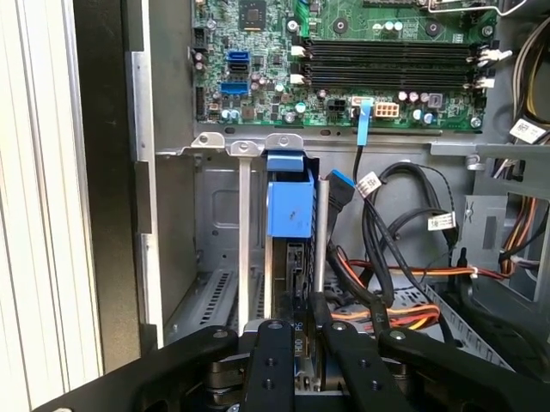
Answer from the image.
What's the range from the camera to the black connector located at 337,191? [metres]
0.250 metres.
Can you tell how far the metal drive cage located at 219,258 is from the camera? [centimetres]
32.8 centimetres.
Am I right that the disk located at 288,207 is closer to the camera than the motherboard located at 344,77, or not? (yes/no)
Yes.
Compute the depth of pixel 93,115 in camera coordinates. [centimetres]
13.7 centimetres.
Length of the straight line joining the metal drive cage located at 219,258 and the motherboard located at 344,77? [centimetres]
19.7 centimetres.
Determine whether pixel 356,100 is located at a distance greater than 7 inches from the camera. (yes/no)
Yes.
